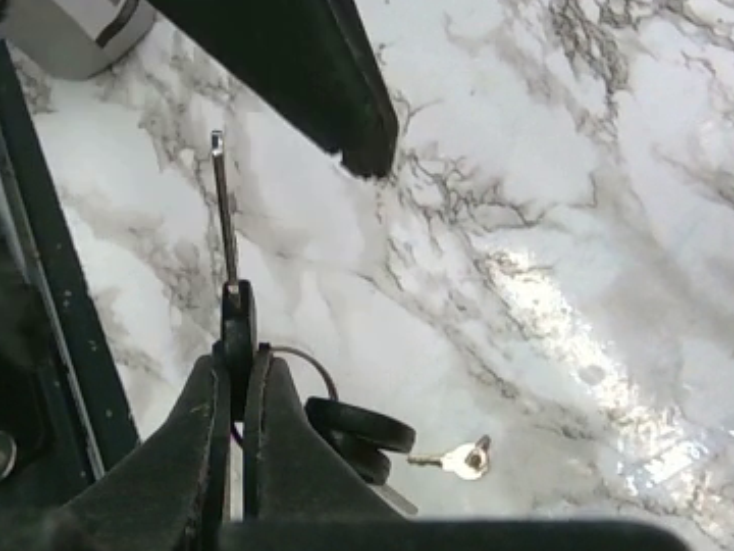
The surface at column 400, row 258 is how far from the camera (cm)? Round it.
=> 40 cm
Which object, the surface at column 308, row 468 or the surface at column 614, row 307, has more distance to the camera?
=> the surface at column 614, row 307
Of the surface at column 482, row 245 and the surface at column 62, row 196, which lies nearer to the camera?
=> the surface at column 482, row 245
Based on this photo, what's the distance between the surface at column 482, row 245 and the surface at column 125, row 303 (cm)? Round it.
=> 20 cm
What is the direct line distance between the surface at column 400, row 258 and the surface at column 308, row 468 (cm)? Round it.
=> 31 cm
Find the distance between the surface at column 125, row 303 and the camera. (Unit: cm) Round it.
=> 45 cm
